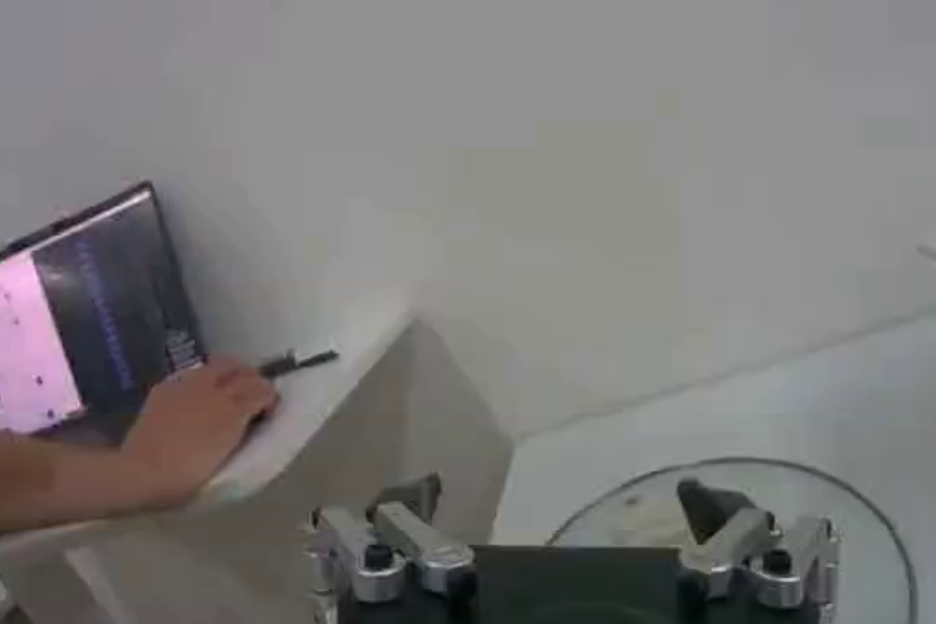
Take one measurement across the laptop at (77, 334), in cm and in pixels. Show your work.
Actual span ≈ 27.6 cm
Endpoints: (40, 228), (114, 436)
Span in pixels = √((114 - 40)² + (436 - 228)²) = 221 px
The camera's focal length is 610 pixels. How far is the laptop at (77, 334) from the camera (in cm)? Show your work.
Depth = focal length · actual span / span in pixels = 610 · 27.6 / 221 = 76.2 cm
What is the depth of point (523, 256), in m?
0.69
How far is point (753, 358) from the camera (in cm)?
69.0
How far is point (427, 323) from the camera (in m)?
0.74
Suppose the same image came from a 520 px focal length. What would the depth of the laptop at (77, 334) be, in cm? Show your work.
Depth = focal length · actual span / span in pixels = 520 · 27.6 / 221 = 64.9 cm
